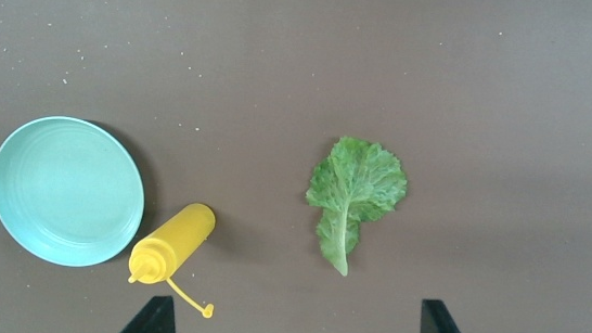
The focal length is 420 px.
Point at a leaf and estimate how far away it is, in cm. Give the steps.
Pixel: (359, 183)
Edges: (319, 236), (383, 149)
Size in the image = √((383 - 319)² + (236 - 149)²) = 108 px
Real size ≈ 13.9 cm
Depth = focal length × real size / size in the image = 420 × 13.9 / 108 = 54.1 cm
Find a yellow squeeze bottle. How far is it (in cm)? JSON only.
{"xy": [158, 254], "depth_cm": 40.9}
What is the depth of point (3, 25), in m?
0.519
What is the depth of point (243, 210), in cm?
55.5
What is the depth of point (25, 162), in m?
0.541
